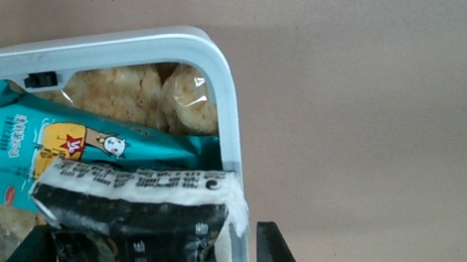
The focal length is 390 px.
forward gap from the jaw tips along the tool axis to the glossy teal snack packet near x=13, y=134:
0.005 meters
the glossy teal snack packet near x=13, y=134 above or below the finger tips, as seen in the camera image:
above
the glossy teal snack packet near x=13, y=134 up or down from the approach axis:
up
